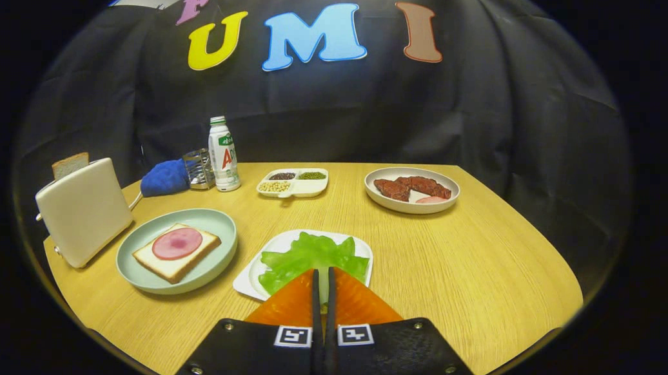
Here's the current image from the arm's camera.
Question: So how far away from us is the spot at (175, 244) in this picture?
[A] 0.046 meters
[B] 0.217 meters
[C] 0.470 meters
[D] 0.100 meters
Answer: B

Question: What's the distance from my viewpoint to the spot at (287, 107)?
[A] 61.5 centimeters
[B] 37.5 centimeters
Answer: A

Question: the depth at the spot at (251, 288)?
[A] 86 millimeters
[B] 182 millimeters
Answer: B

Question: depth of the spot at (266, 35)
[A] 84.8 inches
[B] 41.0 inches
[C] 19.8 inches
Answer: C

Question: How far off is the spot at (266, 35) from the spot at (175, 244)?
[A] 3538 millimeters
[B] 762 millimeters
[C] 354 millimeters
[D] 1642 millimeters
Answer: B

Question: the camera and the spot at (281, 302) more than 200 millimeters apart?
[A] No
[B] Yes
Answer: A

